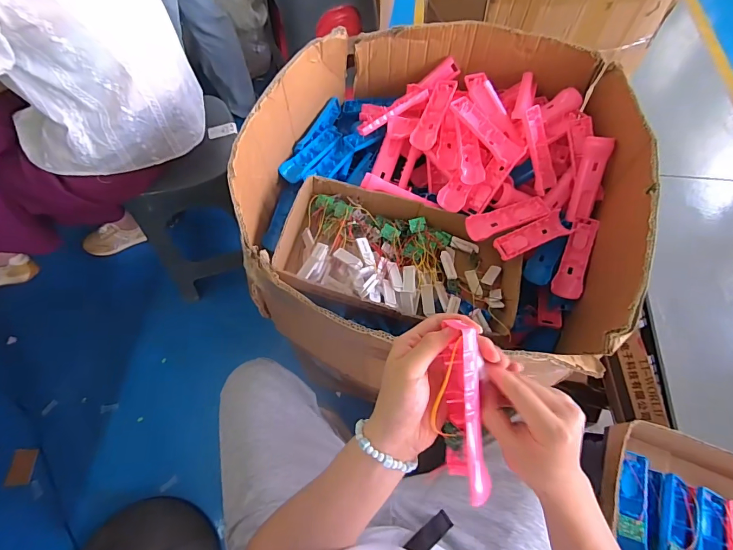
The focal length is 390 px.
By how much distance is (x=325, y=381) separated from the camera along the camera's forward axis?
1.005m

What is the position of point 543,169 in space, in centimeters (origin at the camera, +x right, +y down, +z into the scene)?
(32.9, -19.6, 73.1)

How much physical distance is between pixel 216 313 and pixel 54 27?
0.885 meters

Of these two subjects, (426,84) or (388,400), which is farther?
(426,84)

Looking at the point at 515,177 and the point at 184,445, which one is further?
the point at 184,445

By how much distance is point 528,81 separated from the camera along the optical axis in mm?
794

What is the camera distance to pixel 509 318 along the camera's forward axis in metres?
0.660

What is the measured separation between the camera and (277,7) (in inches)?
54.35

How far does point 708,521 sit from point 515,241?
488 millimetres

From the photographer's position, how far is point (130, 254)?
55.74 inches

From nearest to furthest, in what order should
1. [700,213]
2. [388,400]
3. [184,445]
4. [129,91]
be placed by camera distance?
[388,400] < [129,91] < [184,445] < [700,213]

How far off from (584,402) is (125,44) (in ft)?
4.287

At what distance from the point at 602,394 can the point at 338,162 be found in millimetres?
870

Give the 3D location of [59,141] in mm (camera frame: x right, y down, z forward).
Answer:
(-621, -269, 796)

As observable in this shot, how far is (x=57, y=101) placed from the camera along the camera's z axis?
2.378 ft

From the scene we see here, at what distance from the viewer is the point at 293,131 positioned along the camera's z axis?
0.812 metres

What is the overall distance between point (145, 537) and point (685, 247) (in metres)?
2.169

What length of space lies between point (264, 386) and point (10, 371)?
1.126m

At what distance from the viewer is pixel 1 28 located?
578 mm

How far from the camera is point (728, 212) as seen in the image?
1.576 metres

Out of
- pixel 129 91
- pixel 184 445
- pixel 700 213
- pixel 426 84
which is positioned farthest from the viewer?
pixel 700 213

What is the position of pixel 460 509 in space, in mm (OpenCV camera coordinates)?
(131, 329, 552)

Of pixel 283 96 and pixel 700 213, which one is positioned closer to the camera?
pixel 283 96
